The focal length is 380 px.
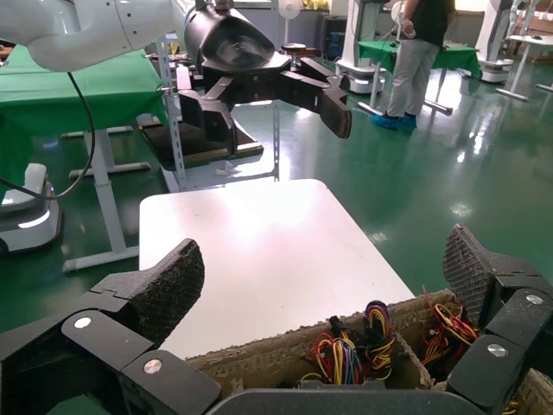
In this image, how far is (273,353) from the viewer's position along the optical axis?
1.306 feet

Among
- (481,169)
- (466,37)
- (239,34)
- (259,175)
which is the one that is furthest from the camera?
(466,37)

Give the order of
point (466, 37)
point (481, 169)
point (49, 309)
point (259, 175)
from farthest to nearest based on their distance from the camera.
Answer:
point (466, 37), point (481, 169), point (259, 175), point (49, 309)

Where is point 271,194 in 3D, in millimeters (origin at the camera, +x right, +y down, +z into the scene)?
(-14, -43, 1206)

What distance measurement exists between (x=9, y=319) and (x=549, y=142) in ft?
13.722

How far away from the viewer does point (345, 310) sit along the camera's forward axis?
79.5 centimetres

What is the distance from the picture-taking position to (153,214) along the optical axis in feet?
3.619

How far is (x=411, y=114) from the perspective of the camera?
12.135ft

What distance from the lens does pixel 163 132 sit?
2097 mm

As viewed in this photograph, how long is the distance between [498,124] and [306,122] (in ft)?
6.438

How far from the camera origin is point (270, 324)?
767 mm

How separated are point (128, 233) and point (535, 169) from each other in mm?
3044

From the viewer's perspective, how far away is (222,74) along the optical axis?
0.317m

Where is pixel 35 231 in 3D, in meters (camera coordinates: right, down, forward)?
(-1.155, 0.114, 1.861)

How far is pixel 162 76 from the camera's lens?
152.3cm

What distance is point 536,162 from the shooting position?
118.72 inches

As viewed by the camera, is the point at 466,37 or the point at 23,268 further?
the point at 466,37

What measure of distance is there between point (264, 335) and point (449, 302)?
1.298 feet

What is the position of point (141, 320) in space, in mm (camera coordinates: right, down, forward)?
(-38, 31, 106)

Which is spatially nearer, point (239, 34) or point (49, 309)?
point (239, 34)

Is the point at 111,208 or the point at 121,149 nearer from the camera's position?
the point at 111,208

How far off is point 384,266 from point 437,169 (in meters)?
2.243

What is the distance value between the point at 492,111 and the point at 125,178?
377.8cm
